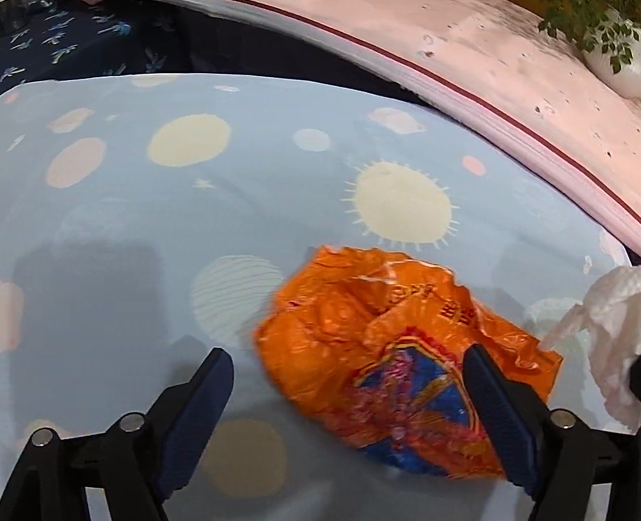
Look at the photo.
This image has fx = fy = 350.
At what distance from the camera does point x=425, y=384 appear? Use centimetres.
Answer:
13.1 centimetres
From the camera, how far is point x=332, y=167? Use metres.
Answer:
0.206 metres
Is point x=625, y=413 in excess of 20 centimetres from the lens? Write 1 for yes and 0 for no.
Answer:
0
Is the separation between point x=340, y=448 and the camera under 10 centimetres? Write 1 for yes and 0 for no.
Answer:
0
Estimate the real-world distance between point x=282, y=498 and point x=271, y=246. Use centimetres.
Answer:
11.5 centimetres
